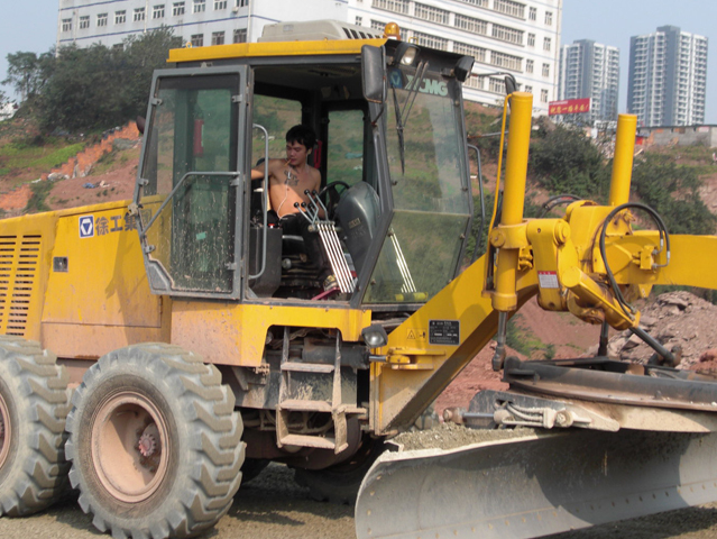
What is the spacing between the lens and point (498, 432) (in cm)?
440

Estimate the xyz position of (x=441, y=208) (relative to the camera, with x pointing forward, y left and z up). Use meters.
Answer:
(5.87, -0.52, 0.38)

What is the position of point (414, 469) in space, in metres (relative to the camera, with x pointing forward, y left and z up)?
(4.25, -0.26, -0.91)

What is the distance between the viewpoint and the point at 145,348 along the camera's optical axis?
5485mm

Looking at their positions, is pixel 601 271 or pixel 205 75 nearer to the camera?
pixel 601 271

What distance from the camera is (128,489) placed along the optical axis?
18.2 ft

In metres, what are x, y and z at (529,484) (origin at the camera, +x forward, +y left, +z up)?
(4.70, -0.86, -1.08)

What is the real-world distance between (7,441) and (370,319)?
2571mm

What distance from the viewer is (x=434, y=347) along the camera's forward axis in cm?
529

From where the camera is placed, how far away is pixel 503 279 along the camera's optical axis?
15.5 ft

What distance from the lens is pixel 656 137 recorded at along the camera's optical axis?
67090mm

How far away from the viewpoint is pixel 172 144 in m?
5.96

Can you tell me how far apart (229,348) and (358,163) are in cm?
188

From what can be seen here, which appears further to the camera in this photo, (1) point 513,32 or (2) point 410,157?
(1) point 513,32

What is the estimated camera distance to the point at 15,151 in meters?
54.5

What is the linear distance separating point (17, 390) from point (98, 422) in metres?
0.78

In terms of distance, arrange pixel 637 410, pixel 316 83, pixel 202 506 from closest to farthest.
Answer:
pixel 637 410, pixel 202 506, pixel 316 83

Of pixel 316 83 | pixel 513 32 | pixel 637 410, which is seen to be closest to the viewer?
pixel 637 410

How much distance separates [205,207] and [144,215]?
533mm

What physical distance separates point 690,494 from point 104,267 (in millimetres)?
4049

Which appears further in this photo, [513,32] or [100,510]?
[513,32]

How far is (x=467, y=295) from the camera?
5.08 metres

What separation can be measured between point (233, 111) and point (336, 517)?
2.72m
